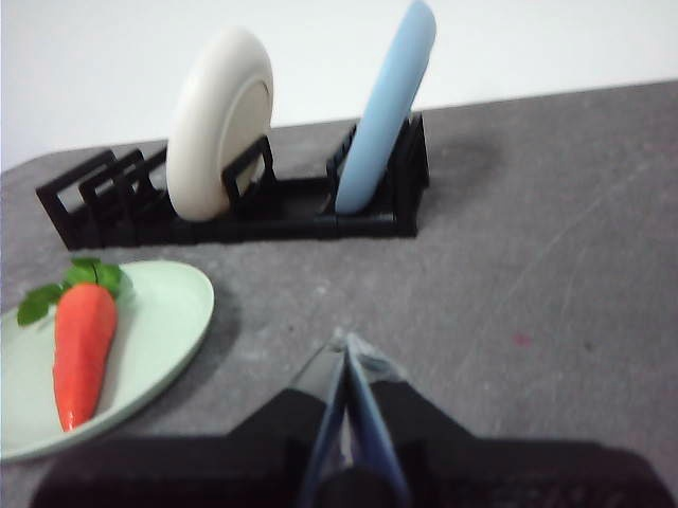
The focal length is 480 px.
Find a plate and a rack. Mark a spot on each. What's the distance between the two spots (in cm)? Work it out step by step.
Plate: at (225, 108), depth ≈ 39.7 cm
Rack: at (123, 211), depth ≈ 54.4 cm
Gap in the image plane ≈ 16.9 cm
Depth gap = 54.4 − 39.7 = 14.7 cm
Total distance = √(gap in the image plane² + depth gap²) = √(16.9² + 14.7²) = 22.4 cm
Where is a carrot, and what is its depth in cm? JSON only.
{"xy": [86, 309], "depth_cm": 36.1}
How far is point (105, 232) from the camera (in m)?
0.527
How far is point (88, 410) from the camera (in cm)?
30.1
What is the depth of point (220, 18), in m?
0.759
